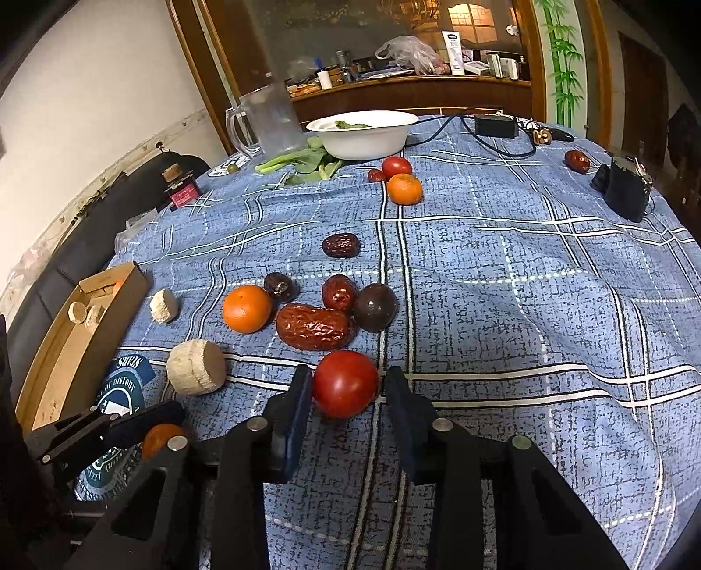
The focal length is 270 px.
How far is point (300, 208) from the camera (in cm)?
26.8
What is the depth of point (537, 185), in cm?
21.3
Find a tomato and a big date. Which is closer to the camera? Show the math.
Tomato: pixel (345, 384), depth ≈ 10.9 cm
Big date: pixel (316, 327), depth ≈ 14.0 cm
Depths: 10.9 < 14.0
Closer: tomato
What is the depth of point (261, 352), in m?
0.160
